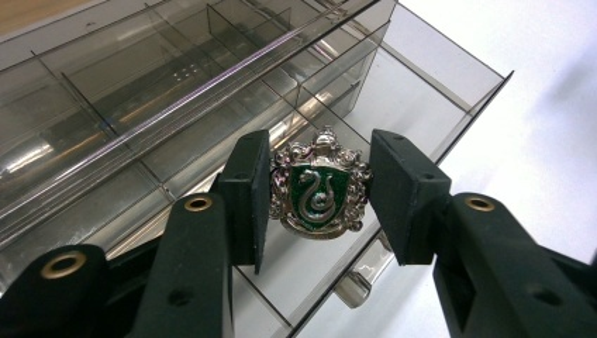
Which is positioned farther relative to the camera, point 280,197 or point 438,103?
point 438,103

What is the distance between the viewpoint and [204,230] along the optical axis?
68mm

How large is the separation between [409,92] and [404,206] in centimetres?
21.3

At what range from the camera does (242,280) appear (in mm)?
181

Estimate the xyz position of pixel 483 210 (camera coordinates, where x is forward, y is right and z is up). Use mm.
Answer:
(74, 45, -10)

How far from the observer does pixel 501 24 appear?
33.6cm

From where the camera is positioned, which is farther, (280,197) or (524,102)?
(524,102)

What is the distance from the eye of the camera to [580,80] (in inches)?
11.91

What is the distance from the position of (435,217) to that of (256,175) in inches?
1.98

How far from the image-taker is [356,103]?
0.258 metres

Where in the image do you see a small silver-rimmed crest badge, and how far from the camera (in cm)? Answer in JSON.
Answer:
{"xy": [320, 190], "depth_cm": 10.7}

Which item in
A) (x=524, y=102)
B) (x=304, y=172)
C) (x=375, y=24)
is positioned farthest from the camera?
(x=524, y=102)

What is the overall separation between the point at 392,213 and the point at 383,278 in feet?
0.374

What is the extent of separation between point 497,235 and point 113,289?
84 millimetres

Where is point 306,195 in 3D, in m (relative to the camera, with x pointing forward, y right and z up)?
(0.107, 0.003, -0.009)

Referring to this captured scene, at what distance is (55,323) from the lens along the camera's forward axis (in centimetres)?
4.8

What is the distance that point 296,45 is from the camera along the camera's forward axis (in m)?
0.128

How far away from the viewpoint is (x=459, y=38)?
31.5 cm
